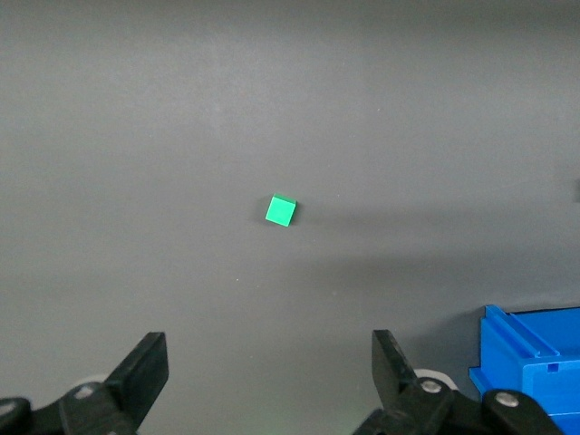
Across, is the green cube bigger than 2 centimetres? (Y/N)
Answer: Y
